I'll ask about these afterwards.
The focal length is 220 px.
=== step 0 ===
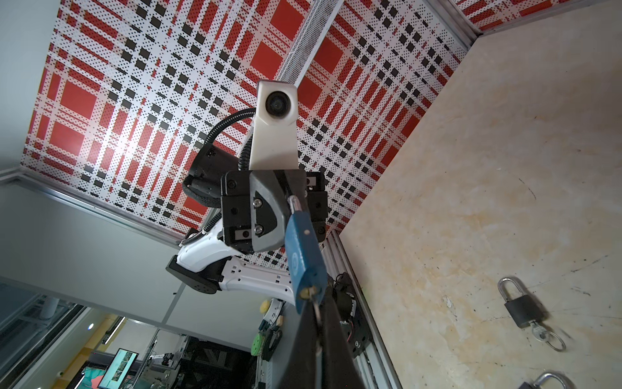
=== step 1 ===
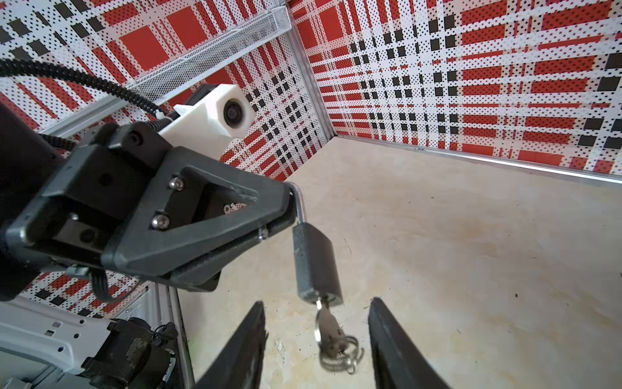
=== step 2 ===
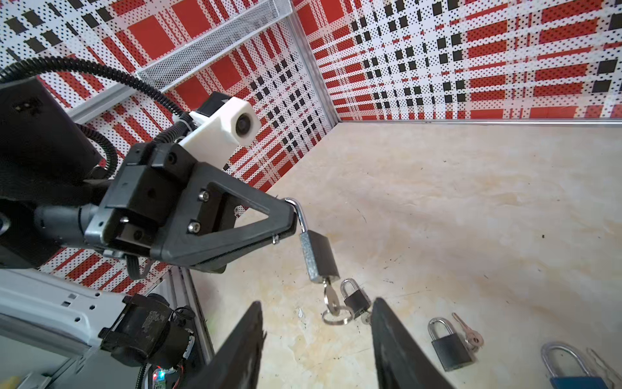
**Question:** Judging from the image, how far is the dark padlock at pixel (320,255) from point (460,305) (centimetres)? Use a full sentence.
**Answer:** Measured point to point, the dark padlock at pixel (320,255) and point (460,305) are 26.7 centimetres apart.

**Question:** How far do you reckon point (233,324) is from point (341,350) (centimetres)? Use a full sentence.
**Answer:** Going straight from point (233,324) to point (341,350) covers 23.3 centimetres.

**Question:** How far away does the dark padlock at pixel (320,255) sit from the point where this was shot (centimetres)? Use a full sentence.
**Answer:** The depth of the dark padlock at pixel (320,255) is 13.2 centimetres.

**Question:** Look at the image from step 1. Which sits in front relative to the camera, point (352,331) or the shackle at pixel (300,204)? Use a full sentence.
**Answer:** The nearer to the camera, of point (352,331) and the shackle at pixel (300,204), is the shackle at pixel (300,204).

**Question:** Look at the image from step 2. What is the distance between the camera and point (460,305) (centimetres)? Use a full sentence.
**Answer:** In camera coordinates, point (460,305) has a depth of 28.9 centimetres.

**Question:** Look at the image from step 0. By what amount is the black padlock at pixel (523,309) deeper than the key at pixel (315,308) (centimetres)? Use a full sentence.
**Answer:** Measured from the camera, the black padlock at pixel (523,309) sits behind the key at pixel (315,308) by 20.0 centimetres.

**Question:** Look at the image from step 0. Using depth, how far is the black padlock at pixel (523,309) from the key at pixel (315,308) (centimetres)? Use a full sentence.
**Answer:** The real-world distance between the black padlock at pixel (523,309) and the key at pixel (315,308) is approximately 35.3 centimetres.

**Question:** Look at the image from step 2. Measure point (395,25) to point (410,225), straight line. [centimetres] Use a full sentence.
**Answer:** Going straight from point (395,25) to point (410,225) covers 47.1 centimetres.

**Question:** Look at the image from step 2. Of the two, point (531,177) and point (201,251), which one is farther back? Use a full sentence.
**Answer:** Between point (531,177) and point (201,251), the one lying at greater depth is point (531,177).

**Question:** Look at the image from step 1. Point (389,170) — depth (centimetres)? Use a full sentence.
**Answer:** Point (389,170) appears at a camera distance of 60.2 centimetres.

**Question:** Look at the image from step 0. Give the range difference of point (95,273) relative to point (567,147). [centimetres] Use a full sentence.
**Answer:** The difference in camera distance, point (95,273) minus point (567,147), is 43.9 centimetres.

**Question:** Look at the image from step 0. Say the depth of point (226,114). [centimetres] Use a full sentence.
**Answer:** The picture puts point (226,114) at a depth of 65.9 centimetres.

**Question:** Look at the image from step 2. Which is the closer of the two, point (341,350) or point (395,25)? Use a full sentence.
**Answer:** Of the two, point (341,350) and point (395,25), the one nearest the camera is point (341,350).

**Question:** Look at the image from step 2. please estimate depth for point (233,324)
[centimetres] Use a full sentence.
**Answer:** Point (233,324) sits 43.0 centimetres from the camera.

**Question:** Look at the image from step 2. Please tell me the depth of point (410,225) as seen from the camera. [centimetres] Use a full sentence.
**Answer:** The range from the camera to point (410,225) is 40.6 centimetres.

